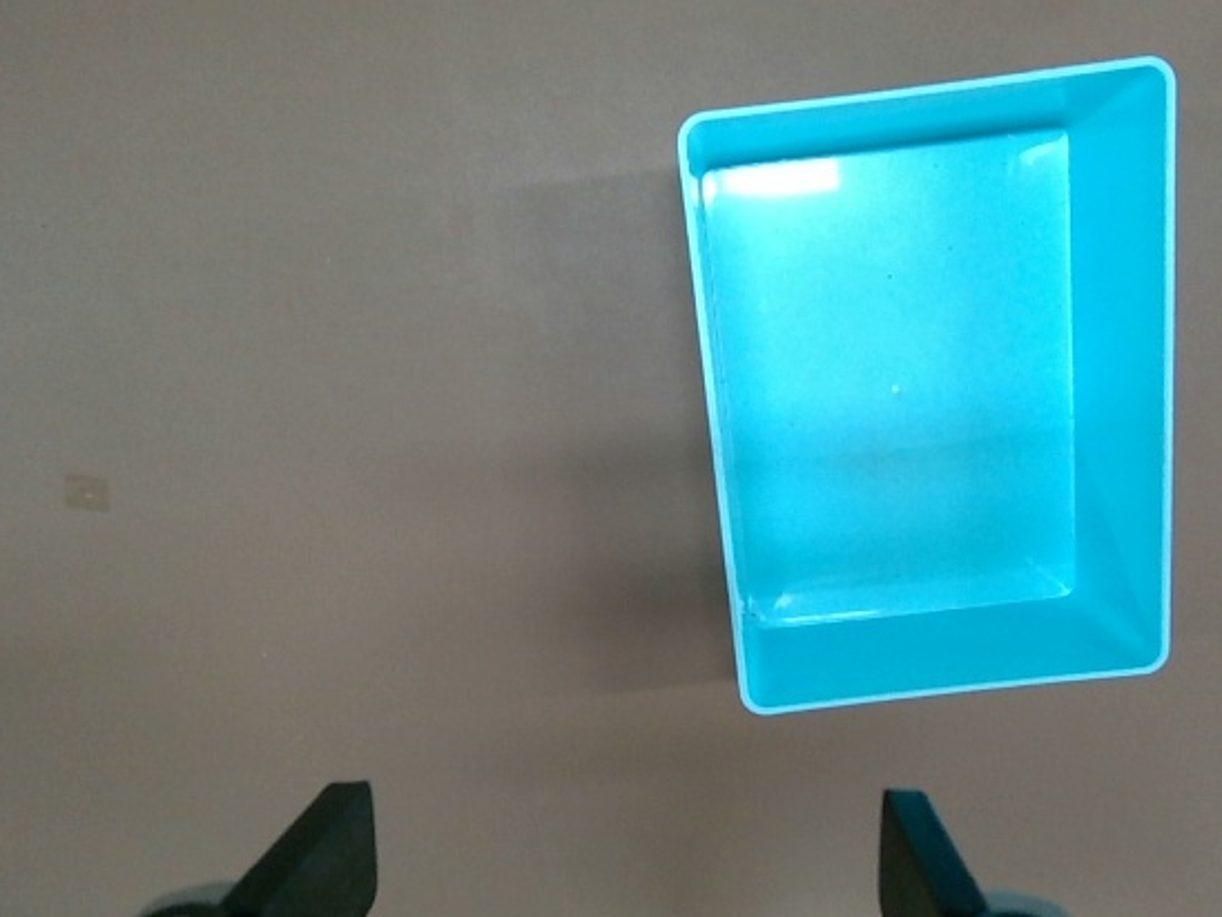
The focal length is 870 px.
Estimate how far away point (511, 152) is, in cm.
51.0
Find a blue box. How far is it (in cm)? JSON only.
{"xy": [933, 268], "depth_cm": 52.1}
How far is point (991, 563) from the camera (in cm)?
56.6
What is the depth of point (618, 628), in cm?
58.2
